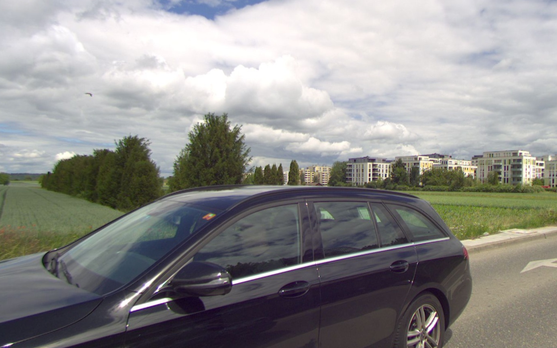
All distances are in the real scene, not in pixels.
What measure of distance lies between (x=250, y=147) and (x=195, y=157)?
9.26ft

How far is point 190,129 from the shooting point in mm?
17674

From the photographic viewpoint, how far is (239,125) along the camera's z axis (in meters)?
17.9

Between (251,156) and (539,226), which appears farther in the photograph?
(251,156)

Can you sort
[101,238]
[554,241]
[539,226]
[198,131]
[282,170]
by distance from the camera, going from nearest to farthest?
[101,238] < [554,241] < [539,226] < [198,131] < [282,170]

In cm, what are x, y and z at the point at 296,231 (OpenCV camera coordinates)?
(19, 58, 421)

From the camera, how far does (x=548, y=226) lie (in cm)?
1233

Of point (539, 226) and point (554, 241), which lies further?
point (539, 226)

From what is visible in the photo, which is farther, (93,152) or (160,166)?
(93,152)

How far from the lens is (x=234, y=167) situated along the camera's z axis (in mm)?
17861

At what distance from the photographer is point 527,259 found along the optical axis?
7560mm

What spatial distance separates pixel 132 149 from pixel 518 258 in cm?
2875

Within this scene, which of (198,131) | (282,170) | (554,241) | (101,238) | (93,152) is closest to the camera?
(101,238)

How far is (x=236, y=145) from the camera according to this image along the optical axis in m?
18.2

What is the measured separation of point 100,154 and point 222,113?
29813 mm

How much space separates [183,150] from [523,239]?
54.6ft

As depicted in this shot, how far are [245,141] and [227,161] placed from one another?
3.68 feet

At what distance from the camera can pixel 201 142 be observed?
17.5 m

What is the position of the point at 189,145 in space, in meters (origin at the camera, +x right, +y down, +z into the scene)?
(-4.08, -1.28, 18.83)

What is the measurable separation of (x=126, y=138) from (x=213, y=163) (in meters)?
16.3

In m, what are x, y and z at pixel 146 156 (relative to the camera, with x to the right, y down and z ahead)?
(-9.93, -1.27, 31.23)

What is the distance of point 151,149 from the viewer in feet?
108

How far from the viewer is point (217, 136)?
17.5 metres
